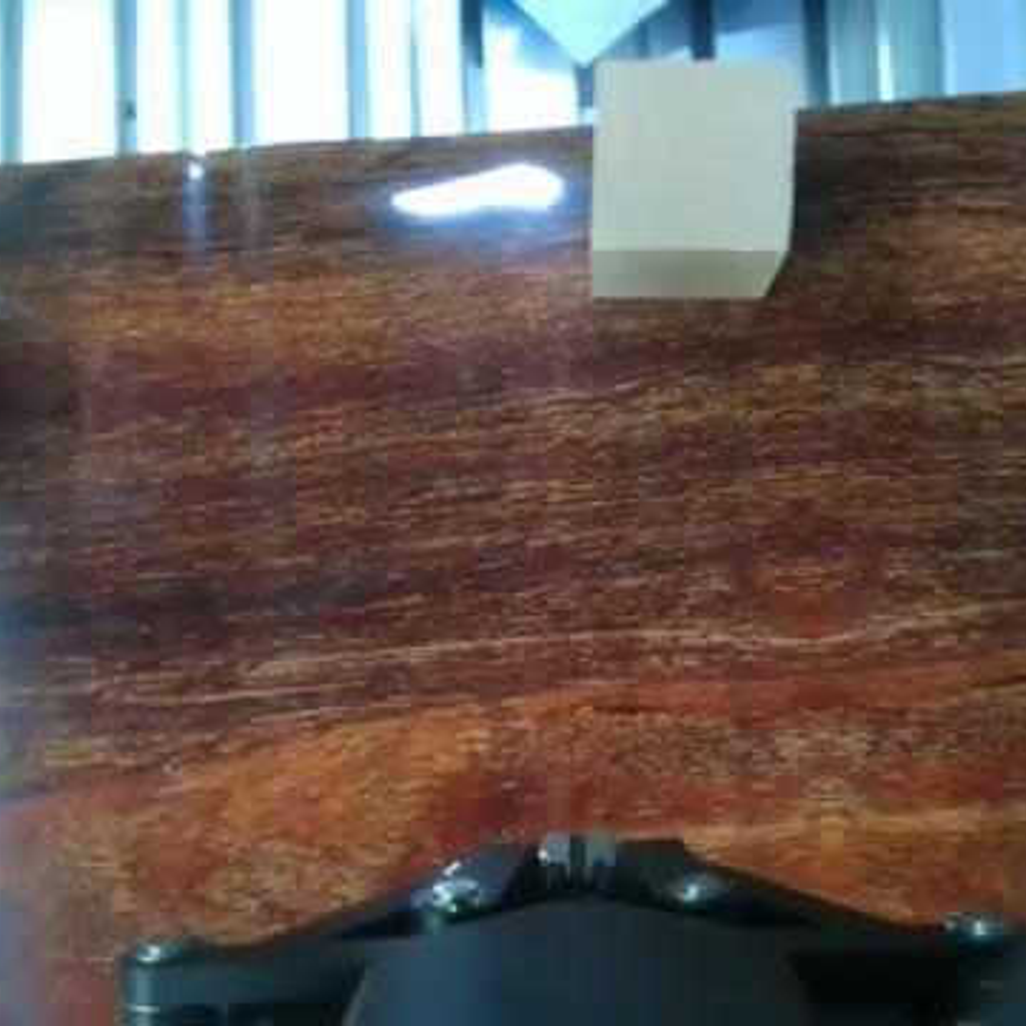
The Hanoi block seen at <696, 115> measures 0.06 m across.
